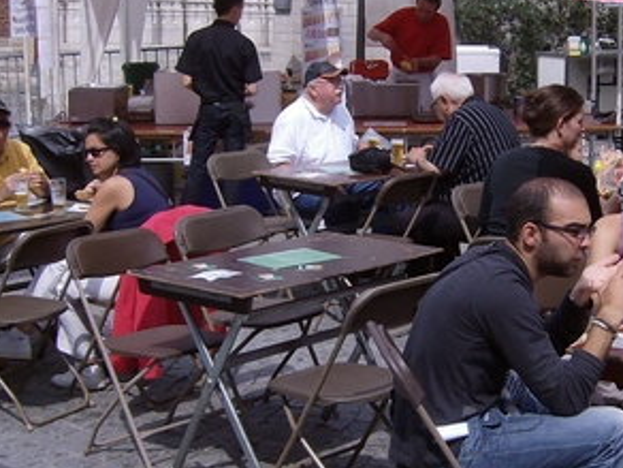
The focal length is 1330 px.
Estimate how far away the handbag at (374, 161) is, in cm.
764.8
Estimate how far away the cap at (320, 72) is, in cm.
788.5
